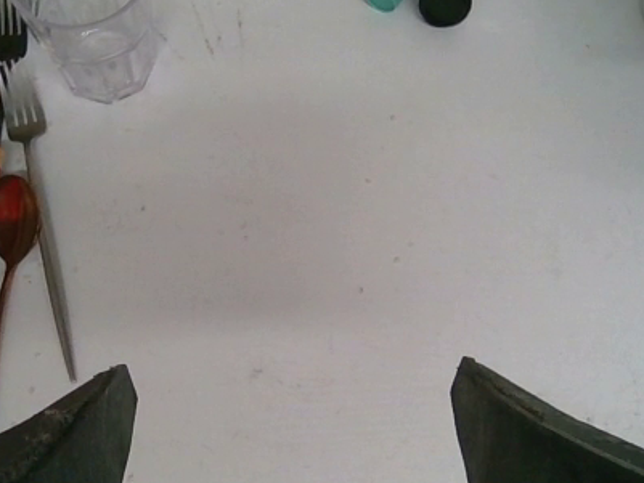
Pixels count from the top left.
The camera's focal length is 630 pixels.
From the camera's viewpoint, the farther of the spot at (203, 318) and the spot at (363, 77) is the spot at (363, 77).
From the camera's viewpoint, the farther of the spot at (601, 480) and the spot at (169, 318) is the spot at (169, 318).
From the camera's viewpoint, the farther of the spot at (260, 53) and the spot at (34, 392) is the spot at (260, 53).
